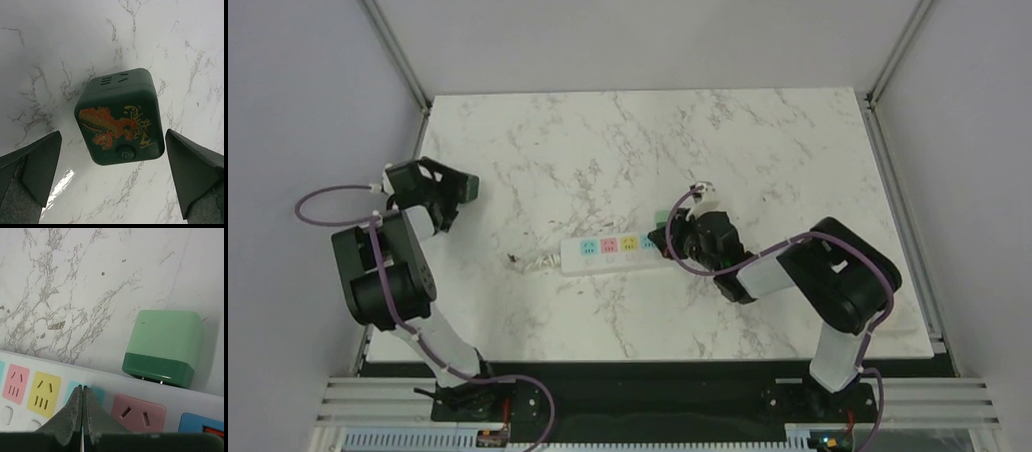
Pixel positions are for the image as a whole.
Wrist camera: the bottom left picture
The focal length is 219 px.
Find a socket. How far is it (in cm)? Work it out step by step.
Location: (138, 415)
Edge pixels: (112, 408), (163, 423)
Apparent size = sqrt((163 - 112)^2 + (423 - 408)^2) = 53 px
Actual size: about 3.3 cm
Depth = focal length * actual size / apparent size = 219 * 3.3 / 53 = 13.6 cm
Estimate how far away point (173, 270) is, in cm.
16.6
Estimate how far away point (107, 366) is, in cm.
18.5
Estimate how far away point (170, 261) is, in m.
0.169
